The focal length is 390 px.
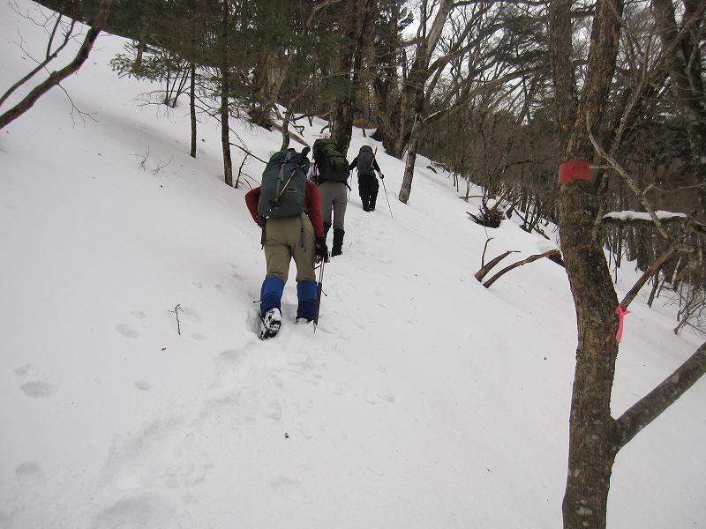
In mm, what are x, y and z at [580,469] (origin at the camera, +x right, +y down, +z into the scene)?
(992, 896, 1700)

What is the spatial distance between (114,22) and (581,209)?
708 cm

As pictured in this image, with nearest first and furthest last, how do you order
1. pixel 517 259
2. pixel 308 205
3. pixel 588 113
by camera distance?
1. pixel 588 113
2. pixel 308 205
3. pixel 517 259

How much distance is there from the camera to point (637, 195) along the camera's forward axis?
1.75 m

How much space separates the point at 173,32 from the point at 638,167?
572 inches

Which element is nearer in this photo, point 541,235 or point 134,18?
point 134,18

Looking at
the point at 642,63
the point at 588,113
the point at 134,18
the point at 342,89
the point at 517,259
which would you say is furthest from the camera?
the point at 517,259

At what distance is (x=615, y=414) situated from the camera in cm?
450

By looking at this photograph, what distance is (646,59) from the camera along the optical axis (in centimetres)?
205

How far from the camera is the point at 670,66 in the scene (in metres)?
4.31

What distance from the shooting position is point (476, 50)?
1773cm

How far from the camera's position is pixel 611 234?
14031 millimetres

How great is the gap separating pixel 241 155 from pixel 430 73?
7.76m

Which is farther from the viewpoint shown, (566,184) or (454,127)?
(454,127)

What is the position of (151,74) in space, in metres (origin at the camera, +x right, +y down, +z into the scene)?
(-3.19, -3.01, 6.15)

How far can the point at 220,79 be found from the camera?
5855 mm

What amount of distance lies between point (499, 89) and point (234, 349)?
20.2m

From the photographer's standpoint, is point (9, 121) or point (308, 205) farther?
point (308, 205)

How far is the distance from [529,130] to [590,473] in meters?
22.1

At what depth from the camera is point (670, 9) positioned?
3.70 meters

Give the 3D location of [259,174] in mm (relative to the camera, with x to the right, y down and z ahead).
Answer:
(-1915, -1861, 8008)

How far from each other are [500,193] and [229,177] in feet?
54.7

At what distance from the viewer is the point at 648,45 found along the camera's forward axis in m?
2.07
